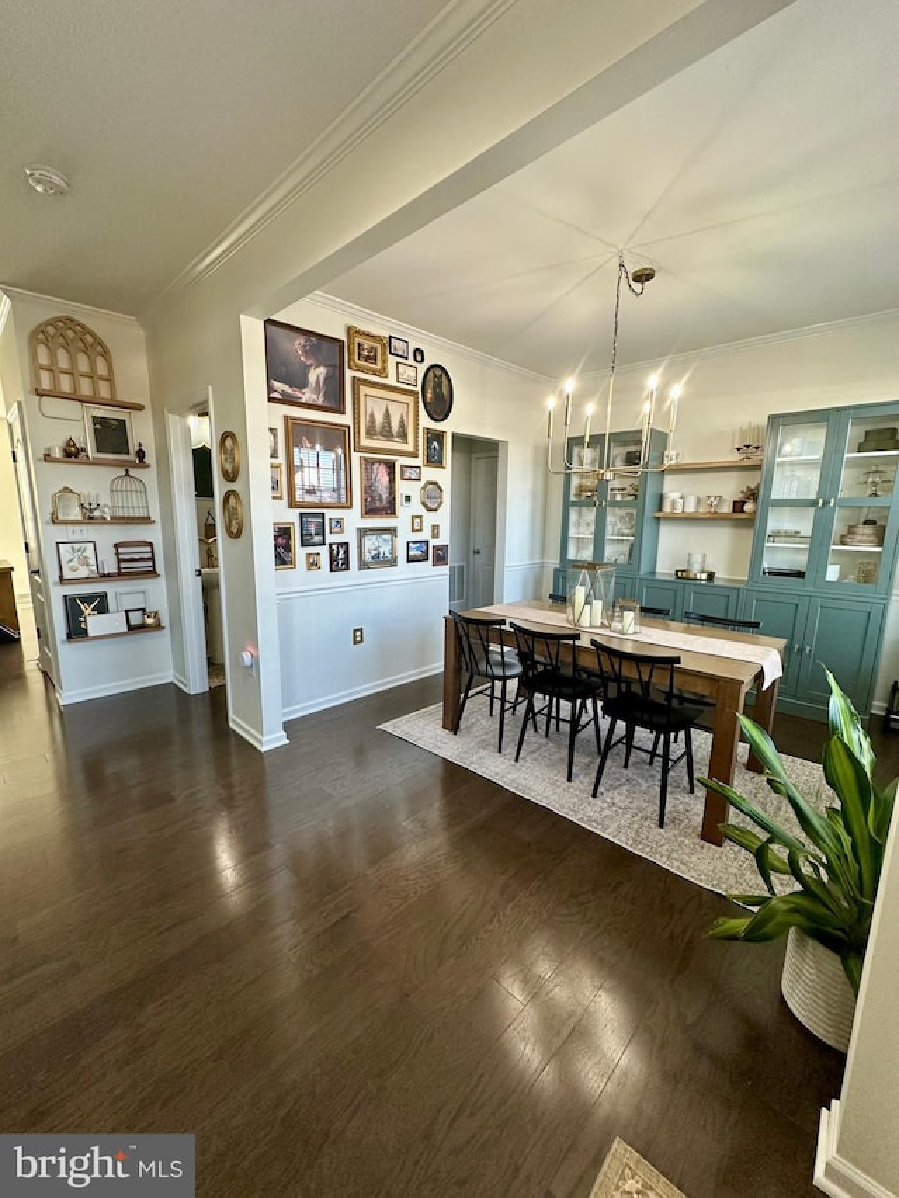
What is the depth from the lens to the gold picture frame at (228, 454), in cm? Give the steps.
Edges: (229, 431), (229, 483)
Physical size across the view ~ 31.5 cm
Size in the image = 483 - 431 = 52 px
Focal length ~ 490 px
Distance = focal length * physical size / size in the image = 490 * 31.5 / 52 = 296.8 cm
